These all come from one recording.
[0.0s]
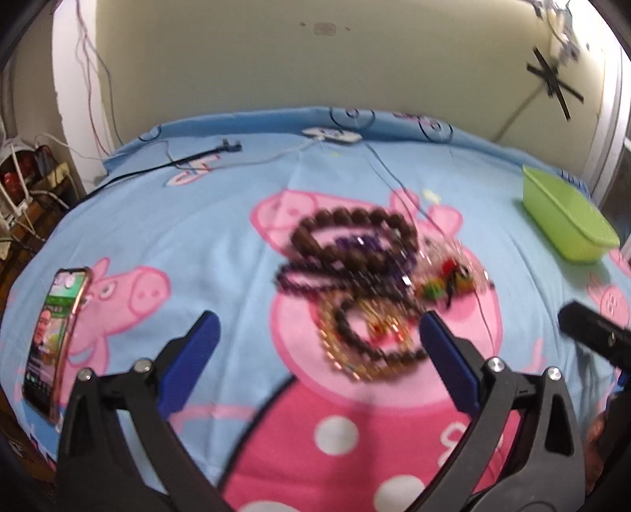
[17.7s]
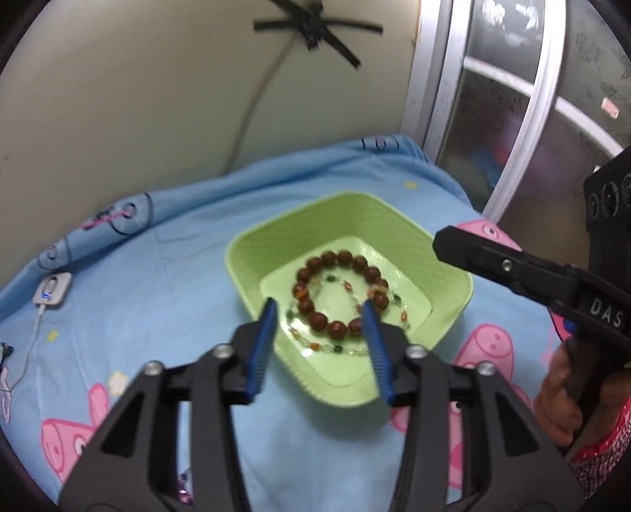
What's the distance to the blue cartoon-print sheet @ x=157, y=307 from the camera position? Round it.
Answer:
Measured from the camera, the blue cartoon-print sheet @ x=157, y=307 is 21 cm away.
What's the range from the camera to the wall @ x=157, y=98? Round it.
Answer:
Relative to the camera, the wall @ x=157, y=98 sits at a depth of 20 cm.
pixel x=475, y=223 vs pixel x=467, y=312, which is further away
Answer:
For pixel x=475, y=223 versus pixel x=467, y=312, the deeper object is pixel x=475, y=223.
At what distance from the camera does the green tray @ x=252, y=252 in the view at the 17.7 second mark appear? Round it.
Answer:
From the lens, the green tray @ x=252, y=252 in the view at the 17.7 second mark is about 22 cm away.
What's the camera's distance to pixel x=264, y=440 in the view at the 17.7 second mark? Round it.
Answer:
The estimated depth of pixel x=264, y=440 in the view at the 17.7 second mark from the camera is 14 cm.
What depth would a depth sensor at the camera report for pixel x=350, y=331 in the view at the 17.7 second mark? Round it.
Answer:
The image puts pixel x=350, y=331 in the view at the 17.7 second mark at a depth of 19 cm.
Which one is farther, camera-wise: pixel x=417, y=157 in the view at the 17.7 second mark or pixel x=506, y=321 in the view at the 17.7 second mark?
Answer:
Comparing pixel x=417, y=157 in the view at the 17.7 second mark with pixel x=506, y=321 in the view at the 17.7 second mark, the object at greater depth is pixel x=417, y=157 in the view at the 17.7 second mark.
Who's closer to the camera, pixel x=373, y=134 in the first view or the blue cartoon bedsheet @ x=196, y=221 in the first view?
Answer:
Measured from the camera, the closer of pixel x=373, y=134 in the first view and the blue cartoon bedsheet @ x=196, y=221 in the first view is the blue cartoon bedsheet @ x=196, y=221 in the first view.
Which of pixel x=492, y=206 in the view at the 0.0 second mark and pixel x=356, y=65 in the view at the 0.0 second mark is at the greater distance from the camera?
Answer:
Of pixel x=492, y=206 in the view at the 0.0 second mark and pixel x=356, y=65 in the view at the 0.0 second mark, the one farther from the camera is pixel x=356, y=65 in the view at the 0.0 second mark.
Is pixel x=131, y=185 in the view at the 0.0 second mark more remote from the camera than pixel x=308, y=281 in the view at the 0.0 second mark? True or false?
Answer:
true
